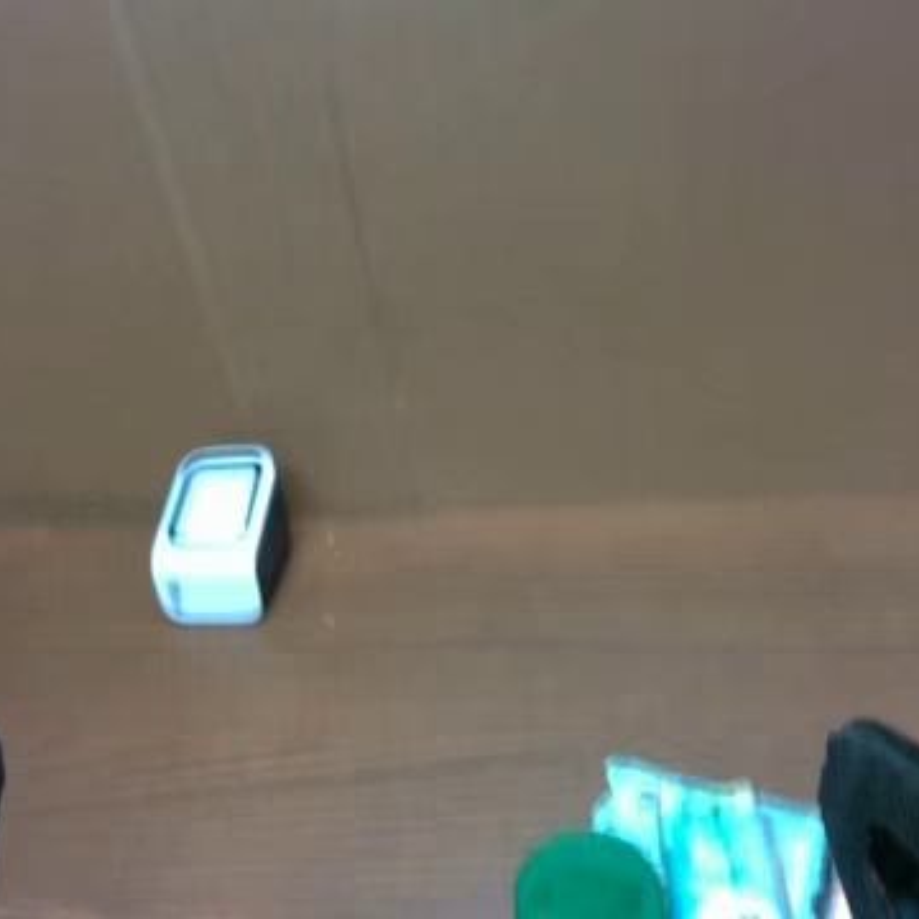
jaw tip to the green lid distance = 0.32 m
